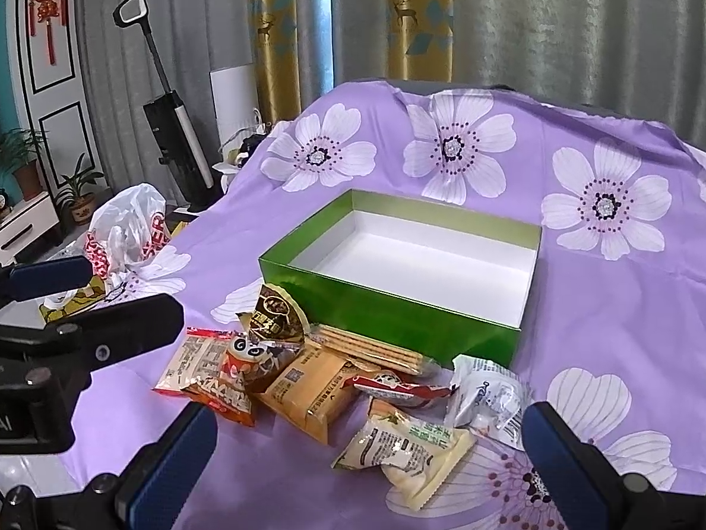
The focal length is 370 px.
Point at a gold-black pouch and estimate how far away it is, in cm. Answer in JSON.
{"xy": [277, 317], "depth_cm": 33.0}
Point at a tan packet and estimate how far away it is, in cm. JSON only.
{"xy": [313, 388], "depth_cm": 28.5}
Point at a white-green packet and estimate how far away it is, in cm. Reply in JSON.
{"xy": [408, 451], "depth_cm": 23.2}
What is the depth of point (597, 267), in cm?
44.9
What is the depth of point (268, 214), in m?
0.586
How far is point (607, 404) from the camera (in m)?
0.280
